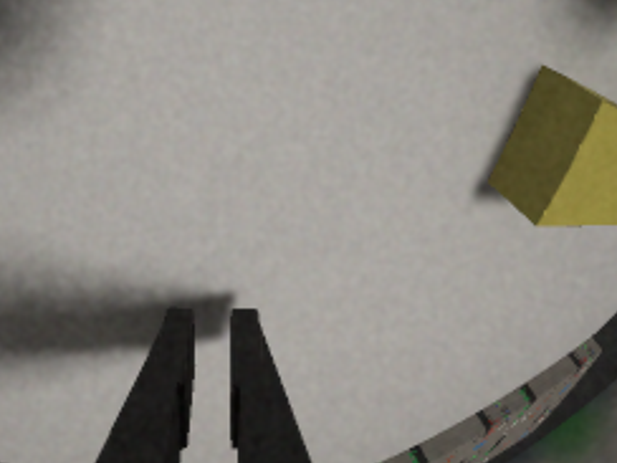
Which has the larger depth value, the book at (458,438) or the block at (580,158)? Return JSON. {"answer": "book"}
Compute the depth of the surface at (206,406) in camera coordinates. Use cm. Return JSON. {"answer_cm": 15.2}
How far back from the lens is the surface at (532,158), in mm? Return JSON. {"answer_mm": 122}
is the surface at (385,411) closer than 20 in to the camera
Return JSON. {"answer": true}
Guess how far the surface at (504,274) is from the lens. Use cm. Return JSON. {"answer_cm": 18.4}
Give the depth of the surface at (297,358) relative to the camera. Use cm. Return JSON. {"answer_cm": 15.4}
